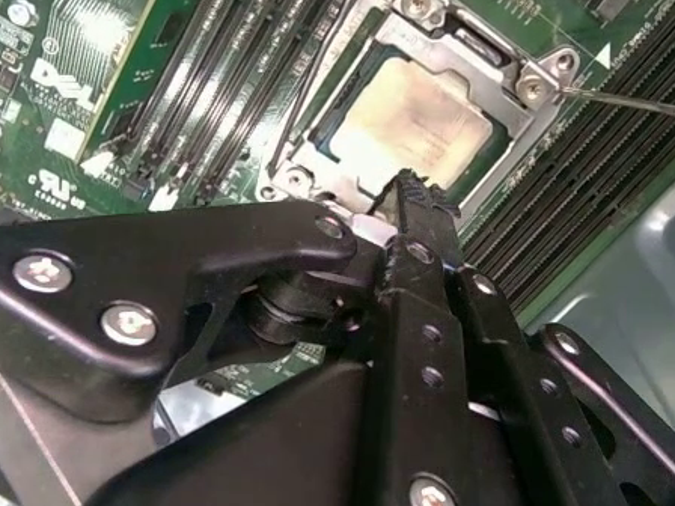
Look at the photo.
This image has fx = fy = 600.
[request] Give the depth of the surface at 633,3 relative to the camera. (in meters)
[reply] Depth: 0.177 meters.
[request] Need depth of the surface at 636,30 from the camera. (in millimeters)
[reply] It's about 181 millimeters away.
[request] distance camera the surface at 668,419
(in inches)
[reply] 6.6 inches or so.
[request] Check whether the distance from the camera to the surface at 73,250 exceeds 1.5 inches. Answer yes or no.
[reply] yes
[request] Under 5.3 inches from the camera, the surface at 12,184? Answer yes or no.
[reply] no
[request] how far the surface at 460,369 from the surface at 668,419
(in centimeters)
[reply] My estimate is 11.5 centimeters.
